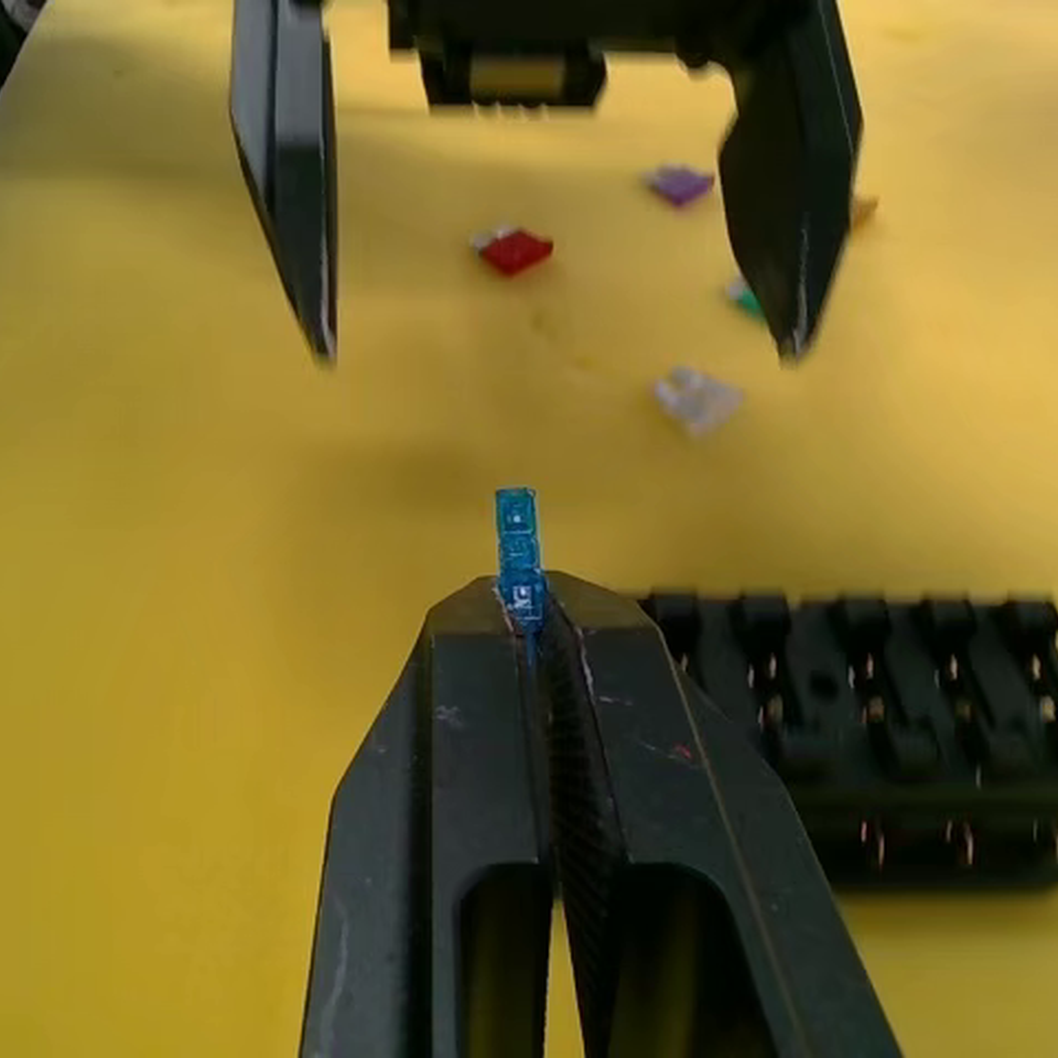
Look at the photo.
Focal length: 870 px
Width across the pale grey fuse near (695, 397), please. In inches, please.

0.7 in

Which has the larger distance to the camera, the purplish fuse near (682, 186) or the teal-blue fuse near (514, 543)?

the purplish fuse

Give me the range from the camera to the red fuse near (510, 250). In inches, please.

9.3 in

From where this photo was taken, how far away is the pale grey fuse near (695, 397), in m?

0.206 m

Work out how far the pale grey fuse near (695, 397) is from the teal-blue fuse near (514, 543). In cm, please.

12.1 cm

